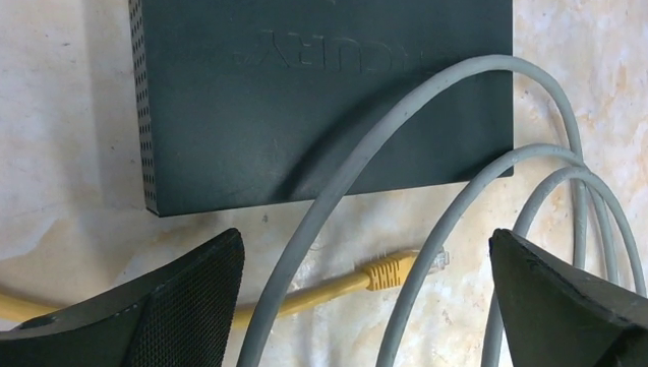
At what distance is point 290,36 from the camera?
5.69 inches

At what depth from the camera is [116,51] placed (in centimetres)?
14.4

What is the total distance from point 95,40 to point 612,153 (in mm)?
317

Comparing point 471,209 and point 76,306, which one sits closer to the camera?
point 76,306

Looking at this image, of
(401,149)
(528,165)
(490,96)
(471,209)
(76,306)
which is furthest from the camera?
(528,165)

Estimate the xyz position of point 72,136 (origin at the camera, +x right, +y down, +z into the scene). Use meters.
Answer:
(-0.075, -0.014, 0.140)

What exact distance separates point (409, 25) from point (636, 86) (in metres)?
0.244

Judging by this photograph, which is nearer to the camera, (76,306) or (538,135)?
(76,306)

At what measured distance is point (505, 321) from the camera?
12.7 centimetres

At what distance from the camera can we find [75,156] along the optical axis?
0.140m

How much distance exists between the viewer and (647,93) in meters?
0.315

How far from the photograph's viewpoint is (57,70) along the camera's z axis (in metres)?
0.137

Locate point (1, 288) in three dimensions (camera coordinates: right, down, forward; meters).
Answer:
(-0.092, 0.030, 0.134)

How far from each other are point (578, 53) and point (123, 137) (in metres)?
0.266

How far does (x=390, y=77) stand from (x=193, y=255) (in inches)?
3.73

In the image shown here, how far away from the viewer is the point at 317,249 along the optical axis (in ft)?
0.600

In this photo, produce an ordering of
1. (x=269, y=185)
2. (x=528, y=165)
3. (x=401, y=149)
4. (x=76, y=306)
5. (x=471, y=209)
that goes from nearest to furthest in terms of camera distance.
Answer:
(x=76, y=306), (x=269, y=185), (x=401, y=149), (x=471, y=209), (x=528, y=165)

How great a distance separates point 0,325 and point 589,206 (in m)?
0.316

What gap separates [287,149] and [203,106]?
0.096 feet

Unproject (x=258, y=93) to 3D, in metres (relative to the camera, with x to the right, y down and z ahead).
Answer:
(-0.020, -0.028, 0.140)

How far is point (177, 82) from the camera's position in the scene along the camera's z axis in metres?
0.129

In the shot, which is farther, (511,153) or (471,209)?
(471,209)

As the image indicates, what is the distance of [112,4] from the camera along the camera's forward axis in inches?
5.62
